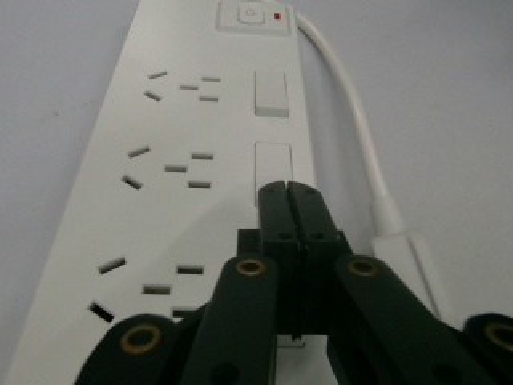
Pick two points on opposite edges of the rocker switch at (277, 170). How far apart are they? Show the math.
Real span ≈ 1.4 cm
Edge pixels: (255, 170), (292, 170)
Span in pixels = 292 - 255 = 37 px
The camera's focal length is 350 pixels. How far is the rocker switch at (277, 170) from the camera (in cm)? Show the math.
Distance = focal length * real span / span in pixels = 350 * 1.4 / 37 = 13.2 cm
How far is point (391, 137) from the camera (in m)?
0.18
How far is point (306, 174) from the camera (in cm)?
12.9
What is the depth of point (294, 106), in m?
0.15
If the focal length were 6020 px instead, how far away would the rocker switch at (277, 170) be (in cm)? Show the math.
Distance = focal length * real span / span in pixels = 6020 * 1.4 / 37 = 227.8 cm
